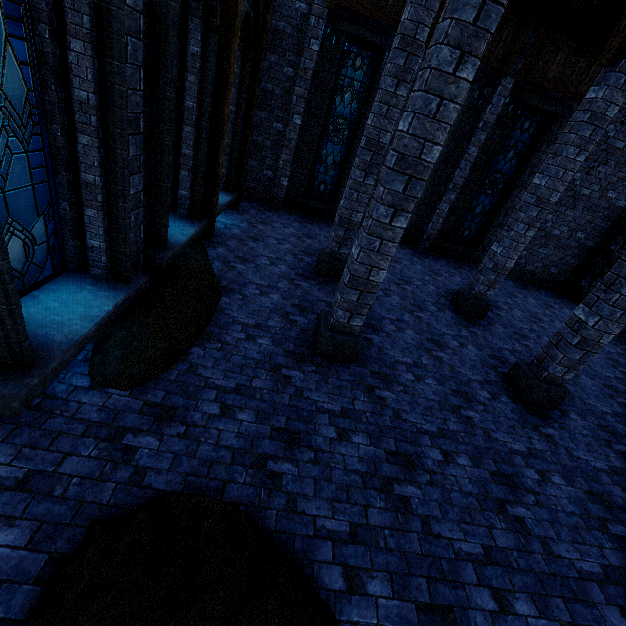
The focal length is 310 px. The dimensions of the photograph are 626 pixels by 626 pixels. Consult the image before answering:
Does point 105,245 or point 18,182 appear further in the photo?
point 105,245

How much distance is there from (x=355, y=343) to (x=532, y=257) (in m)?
11.4

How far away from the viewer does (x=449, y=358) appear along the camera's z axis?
250 inches

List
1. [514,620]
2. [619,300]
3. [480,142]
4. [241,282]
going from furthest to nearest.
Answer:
1. [480,142]
2. [241,282]
3. [619,300]
4. [514,620]

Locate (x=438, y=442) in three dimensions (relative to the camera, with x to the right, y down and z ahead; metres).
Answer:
(1.77, 1.82, 4.41)

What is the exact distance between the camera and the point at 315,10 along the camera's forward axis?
28.8ft

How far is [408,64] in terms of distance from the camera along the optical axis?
562 centimetres

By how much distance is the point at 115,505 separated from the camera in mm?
2734

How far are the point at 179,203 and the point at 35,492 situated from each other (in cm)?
546

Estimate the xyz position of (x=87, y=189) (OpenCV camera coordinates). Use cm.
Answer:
(-256, -140, 355)

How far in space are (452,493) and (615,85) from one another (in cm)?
774

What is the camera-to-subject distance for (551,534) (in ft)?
12.2

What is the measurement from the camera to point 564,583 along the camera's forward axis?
10.8ft

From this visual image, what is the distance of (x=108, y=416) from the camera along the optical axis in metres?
3.37

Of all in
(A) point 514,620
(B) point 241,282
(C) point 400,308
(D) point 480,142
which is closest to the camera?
(A) point 514,620

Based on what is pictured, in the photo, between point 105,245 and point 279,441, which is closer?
point 279,441

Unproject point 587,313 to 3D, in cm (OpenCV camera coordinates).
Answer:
(446, 1, 509)

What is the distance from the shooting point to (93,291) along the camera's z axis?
156 inches

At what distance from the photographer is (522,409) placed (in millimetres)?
5637

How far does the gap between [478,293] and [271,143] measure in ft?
26.7

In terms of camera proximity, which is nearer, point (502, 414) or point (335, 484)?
point (335, 484)

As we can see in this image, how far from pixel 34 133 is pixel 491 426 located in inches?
272

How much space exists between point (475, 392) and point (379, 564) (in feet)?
12.1
